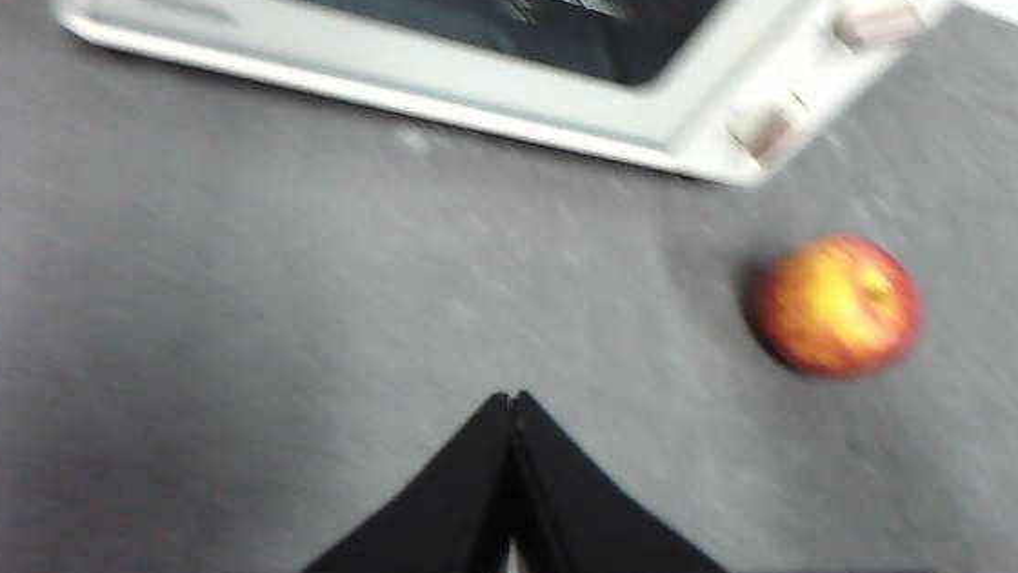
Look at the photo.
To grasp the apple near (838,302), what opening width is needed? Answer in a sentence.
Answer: The apple near (838,302) has a width of 84 mm.
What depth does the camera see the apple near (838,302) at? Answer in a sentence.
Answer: In camera coordinates, the apple near (838,302) has a depth of 421 mm.
